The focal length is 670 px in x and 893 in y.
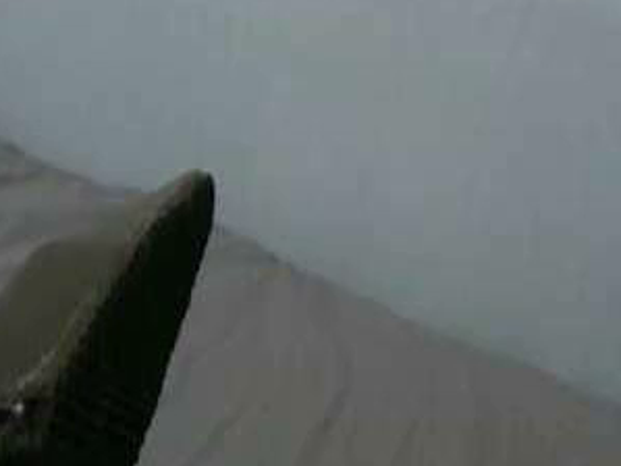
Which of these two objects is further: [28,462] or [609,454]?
[609,454]

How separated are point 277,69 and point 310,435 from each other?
391mm

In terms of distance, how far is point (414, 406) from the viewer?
62.8cm

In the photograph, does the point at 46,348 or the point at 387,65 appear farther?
the point at 387,65

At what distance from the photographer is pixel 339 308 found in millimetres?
769

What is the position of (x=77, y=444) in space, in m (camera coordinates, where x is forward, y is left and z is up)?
(0.088, 0.028, -0.019)

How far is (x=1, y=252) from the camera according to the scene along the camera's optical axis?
69.5 cm

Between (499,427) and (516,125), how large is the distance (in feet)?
0.859

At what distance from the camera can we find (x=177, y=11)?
0.886m

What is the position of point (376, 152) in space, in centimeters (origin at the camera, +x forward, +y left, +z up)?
(81.2, -8.1, 7.2)

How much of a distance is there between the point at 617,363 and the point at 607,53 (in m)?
0.265

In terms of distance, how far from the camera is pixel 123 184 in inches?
37.84

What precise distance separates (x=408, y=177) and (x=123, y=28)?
40.5cm

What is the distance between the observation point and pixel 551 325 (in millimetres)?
761

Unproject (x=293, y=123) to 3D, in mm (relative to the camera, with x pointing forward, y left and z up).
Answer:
(849, 19, 102)

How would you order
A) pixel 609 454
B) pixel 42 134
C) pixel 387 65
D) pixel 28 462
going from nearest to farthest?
pixel 28 462 → pixel 609 454 → pixel 387 65 → pixel 42 134

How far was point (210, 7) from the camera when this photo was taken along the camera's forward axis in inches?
34.14

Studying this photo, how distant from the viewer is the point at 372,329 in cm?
74.5

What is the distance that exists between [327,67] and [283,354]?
0.284 meters

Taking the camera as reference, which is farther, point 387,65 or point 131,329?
point 387,65

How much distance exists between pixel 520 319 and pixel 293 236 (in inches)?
11.57

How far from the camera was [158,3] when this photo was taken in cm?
89.5

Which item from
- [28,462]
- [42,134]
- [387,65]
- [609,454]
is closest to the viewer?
[28,462]
